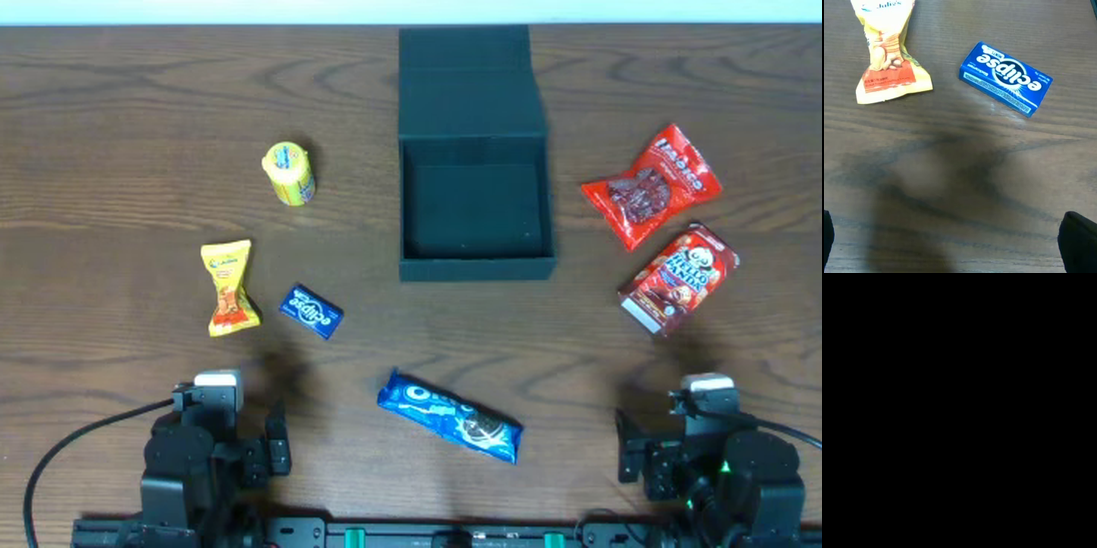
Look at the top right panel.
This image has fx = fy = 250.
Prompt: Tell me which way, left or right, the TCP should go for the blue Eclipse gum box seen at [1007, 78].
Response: right

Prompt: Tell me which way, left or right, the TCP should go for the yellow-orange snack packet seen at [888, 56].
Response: left

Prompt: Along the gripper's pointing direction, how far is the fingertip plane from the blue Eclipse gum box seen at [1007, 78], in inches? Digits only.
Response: 5.7

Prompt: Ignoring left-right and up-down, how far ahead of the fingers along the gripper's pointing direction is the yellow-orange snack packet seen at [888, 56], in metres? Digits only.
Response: 0.148

